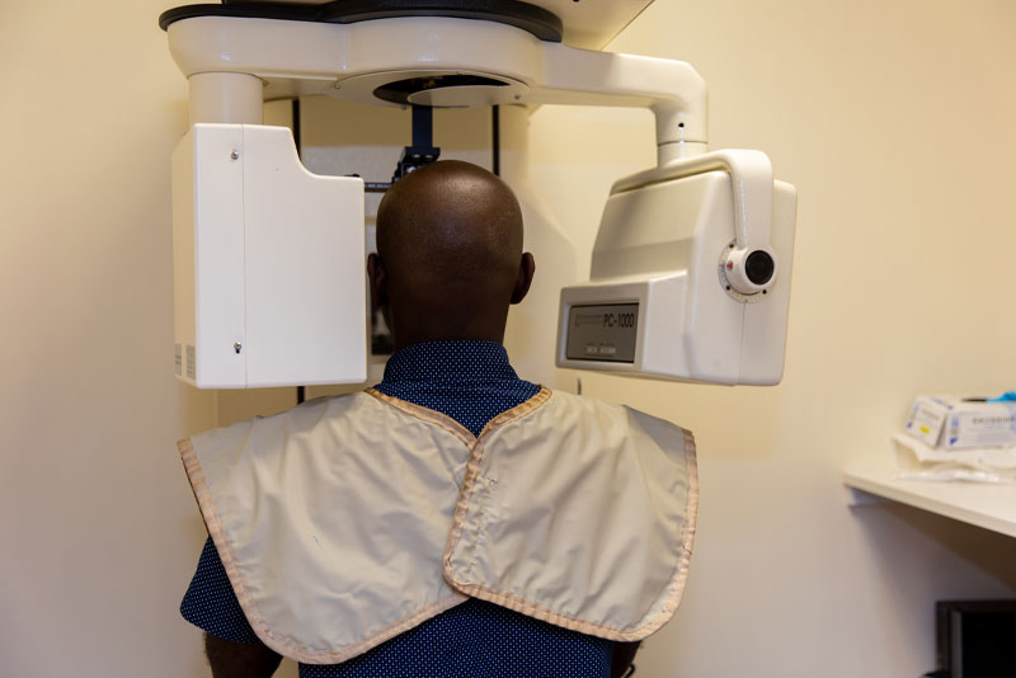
### need width of the white machine housing near (264,263)
0.7 ft

### Does the machine control panel near (602,333) stretch wider than 0.6 ft? (Y/N)
N

### Distance of the lead apron near (446,518) from the lens?
5.1 ft

